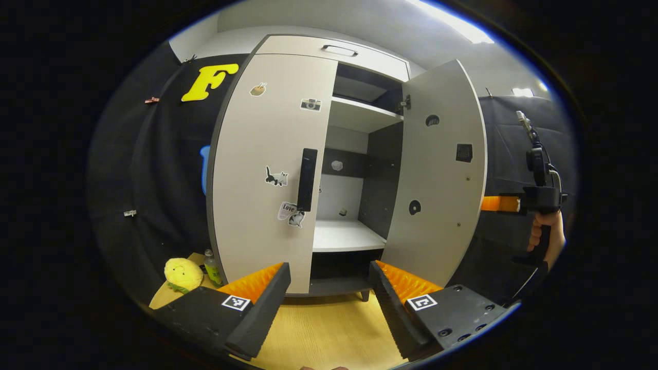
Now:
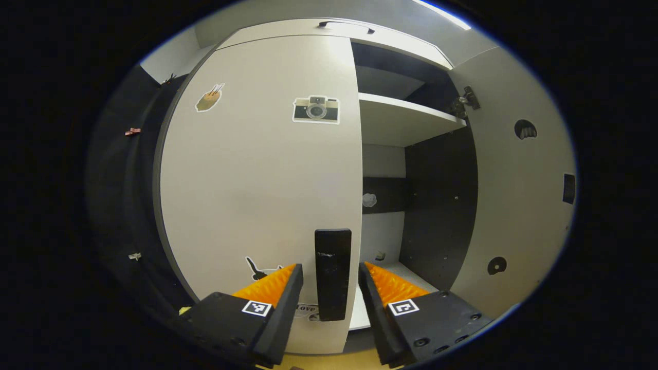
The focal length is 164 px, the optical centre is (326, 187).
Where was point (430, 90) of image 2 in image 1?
[390, 95]
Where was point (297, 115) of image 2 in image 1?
[302, 106]
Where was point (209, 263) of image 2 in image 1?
[241, 172]
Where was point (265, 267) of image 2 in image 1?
[273, 173]
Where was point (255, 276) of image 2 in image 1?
[266, 178]
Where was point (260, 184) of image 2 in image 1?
[281, 133]
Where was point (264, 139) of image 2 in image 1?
[286, 115]
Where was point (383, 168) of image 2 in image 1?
[352, 145]
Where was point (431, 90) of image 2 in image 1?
[390, 95]
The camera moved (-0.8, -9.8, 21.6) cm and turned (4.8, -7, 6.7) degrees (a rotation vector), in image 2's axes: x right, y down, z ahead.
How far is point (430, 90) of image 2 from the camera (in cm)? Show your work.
Match in image 1: (390, 95)
Lens distortion: too large to triangulate
Depth by eye ≈ 29.2 cm
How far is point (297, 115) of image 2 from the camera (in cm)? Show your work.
Match in image 1: (302, 106)
Lens distortion: too large to triangulate
Depth by eye ≈ 16.3 cm
